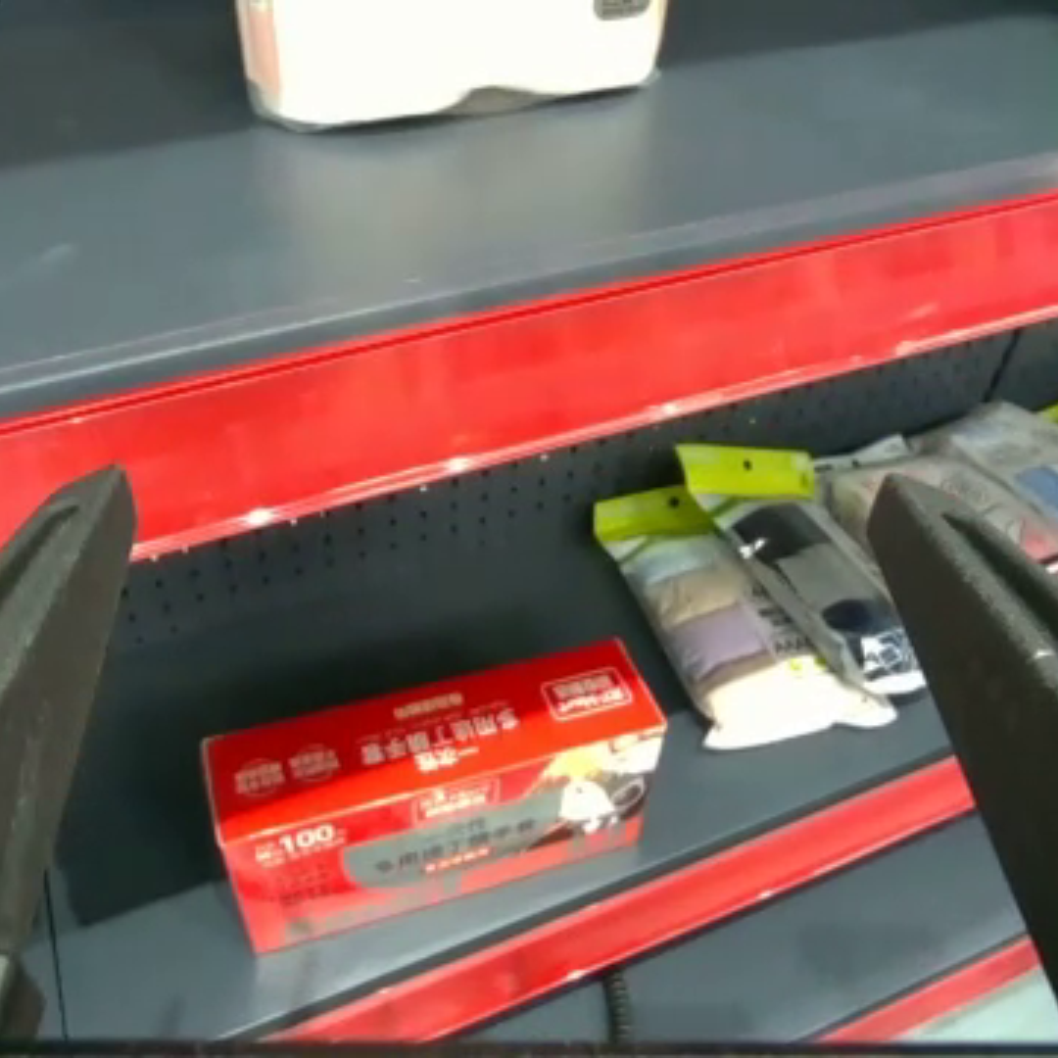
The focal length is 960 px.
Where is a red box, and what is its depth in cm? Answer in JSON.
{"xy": [401, 797], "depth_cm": 49.5}
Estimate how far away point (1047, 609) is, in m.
0.099
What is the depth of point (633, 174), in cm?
30.9
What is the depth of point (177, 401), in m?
0.237
